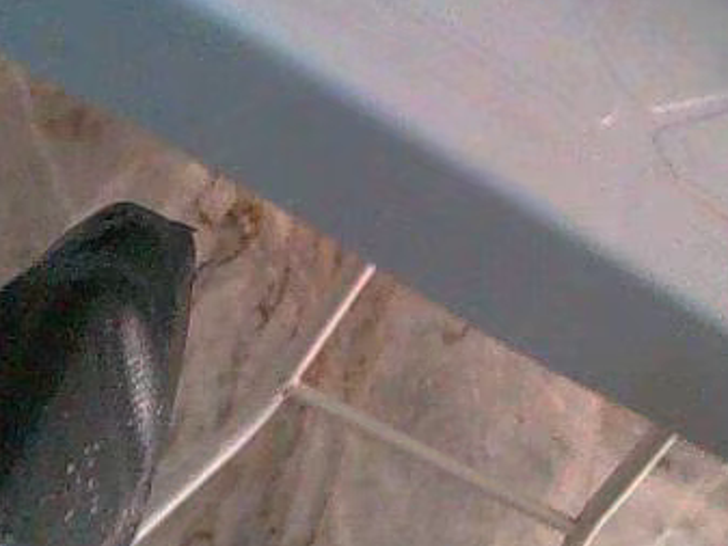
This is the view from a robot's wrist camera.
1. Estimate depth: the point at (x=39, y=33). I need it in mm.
approximately 162 millimetres
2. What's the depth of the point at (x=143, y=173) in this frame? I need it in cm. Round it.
approximately 104 centimetres
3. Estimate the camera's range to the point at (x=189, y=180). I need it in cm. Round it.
approximately 106 centimetres
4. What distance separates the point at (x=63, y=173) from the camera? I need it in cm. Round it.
approximately 100 centimetres
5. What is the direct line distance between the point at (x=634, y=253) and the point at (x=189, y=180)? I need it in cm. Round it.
approximately 94 centimetres
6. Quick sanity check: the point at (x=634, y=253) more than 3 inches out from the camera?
yes
